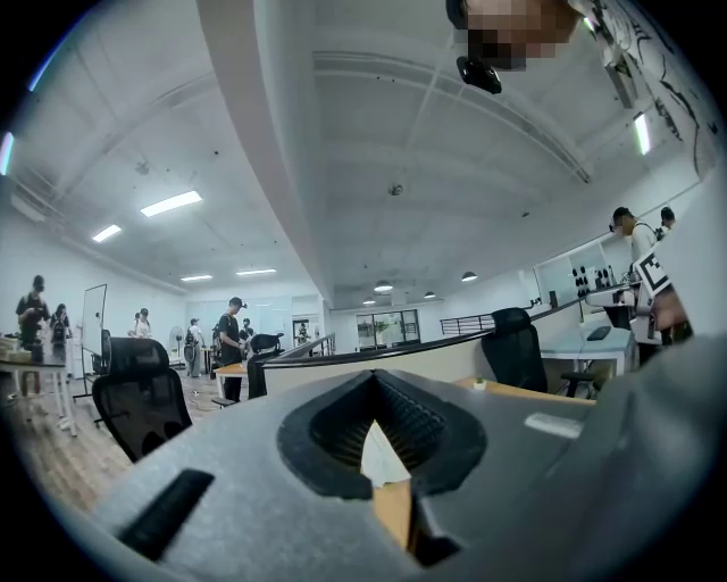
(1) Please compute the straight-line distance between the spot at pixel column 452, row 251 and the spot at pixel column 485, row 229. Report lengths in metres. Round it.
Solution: Measured in 3D, the distance from the spot at pixel column 452, row 251 to the spot at pixel column 485, row 229 is 1.4 meters.
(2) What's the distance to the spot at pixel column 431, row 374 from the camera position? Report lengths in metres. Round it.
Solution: The camera is separated from the spot at pixel column 431, row 374 by 0.9 meters.
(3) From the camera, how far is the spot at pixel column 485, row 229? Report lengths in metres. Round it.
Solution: The z-distance from the camera to the spot at pixel column 485, row 229 is 4.4 meters.
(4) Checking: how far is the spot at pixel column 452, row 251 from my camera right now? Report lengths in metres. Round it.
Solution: From the viewpoint of this photo, the spot at pixel column 452, row 251 is 5.6 meters away.
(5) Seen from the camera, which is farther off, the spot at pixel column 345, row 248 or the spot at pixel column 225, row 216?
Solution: Out of the spot at pixel column 345, row 248 and the spot at pixel column 225, row 216, the one further from the camera is the spot at pixel column 345, row 248.
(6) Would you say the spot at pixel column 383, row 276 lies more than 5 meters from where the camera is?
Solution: yes
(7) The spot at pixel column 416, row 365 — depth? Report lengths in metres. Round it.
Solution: Seen from the camera, the spot at pixel column 416, row 365 lies at a depth of 0.9 meters.
